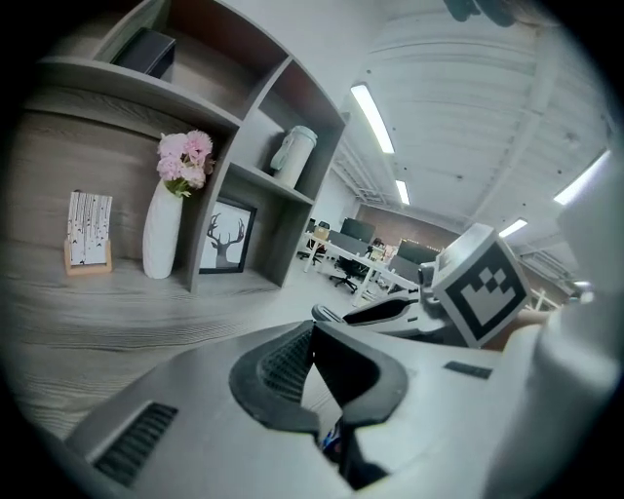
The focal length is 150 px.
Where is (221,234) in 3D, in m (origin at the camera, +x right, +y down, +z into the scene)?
(-0.231, -0.039, 0.351)

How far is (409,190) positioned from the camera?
335.7cm

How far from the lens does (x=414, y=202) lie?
12.399ft

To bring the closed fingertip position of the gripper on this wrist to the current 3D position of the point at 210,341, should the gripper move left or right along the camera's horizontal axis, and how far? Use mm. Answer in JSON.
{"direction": "left", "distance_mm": 158}

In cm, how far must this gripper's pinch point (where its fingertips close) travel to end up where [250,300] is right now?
26.5

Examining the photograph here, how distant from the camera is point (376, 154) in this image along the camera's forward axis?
8.533 feet

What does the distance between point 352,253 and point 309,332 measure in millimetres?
2428

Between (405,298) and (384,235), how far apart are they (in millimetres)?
4993

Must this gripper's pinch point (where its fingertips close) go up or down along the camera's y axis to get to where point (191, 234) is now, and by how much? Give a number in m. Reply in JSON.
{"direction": "up", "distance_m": 0.088}

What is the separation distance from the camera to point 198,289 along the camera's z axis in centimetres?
26.7

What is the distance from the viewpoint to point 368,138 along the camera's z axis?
2.251m

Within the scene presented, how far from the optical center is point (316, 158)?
0.414 metres

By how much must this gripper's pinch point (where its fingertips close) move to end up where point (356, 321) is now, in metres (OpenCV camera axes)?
(0.058, 0.049, 0.082)

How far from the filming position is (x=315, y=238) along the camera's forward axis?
2.811 meters

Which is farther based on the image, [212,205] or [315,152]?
[315,152]

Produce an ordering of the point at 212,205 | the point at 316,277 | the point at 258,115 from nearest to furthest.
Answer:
the point at 212,205
the point at 258,115
the point at 316,277

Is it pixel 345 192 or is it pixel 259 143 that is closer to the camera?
pixel 259 143

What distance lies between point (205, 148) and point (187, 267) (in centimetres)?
24.8

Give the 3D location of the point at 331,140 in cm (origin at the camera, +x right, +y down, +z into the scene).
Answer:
(6.4, -33.3, 38.9)

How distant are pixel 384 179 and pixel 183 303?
436.3 cm

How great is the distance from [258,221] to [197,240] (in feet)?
0.751

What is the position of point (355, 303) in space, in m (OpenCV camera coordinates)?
(0.740, 0.890, 2.270)

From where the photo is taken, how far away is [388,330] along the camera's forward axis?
112mm

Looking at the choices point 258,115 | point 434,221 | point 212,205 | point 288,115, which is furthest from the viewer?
point 434,221

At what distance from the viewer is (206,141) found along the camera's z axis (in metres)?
0.199

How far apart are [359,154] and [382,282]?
9.809 feet
